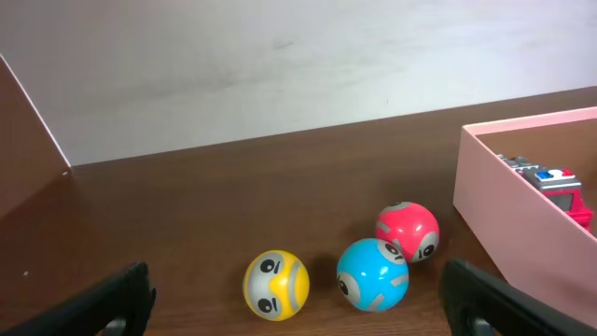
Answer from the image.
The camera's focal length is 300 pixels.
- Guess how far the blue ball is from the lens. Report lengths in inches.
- About 9.2 inches from the camera.
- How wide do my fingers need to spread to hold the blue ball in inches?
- 2.2 inches
